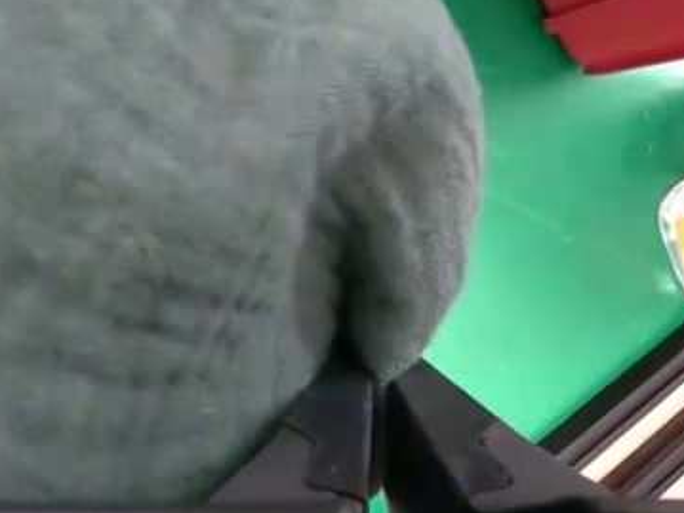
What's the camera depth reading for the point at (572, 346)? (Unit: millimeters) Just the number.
363
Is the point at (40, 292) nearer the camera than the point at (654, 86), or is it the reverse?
point at (40, 292)
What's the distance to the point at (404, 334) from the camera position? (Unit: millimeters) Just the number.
94
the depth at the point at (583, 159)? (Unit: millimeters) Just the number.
357
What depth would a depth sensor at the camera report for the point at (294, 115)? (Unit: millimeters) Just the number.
79
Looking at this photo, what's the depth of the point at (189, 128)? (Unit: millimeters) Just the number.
73
